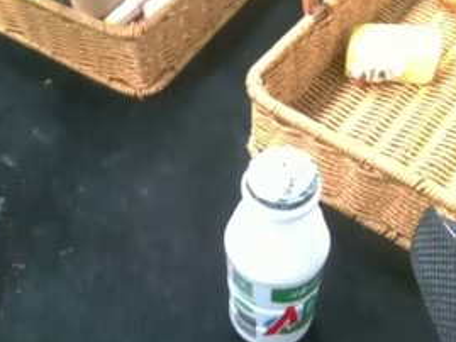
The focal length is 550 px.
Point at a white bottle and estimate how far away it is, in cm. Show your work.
Position in the image: (278, 234)
Edge pixels: (226, 248), (328, 248)
Size in pixels = 328 - 226 = 102 px
Real size ≈ 4.8 cm
Depth = focal length × real size / size in pixels = 550 × 4.8 / 102 = 25.9 cm
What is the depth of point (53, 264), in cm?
39.3
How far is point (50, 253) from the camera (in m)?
0.40
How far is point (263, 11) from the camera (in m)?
0.49
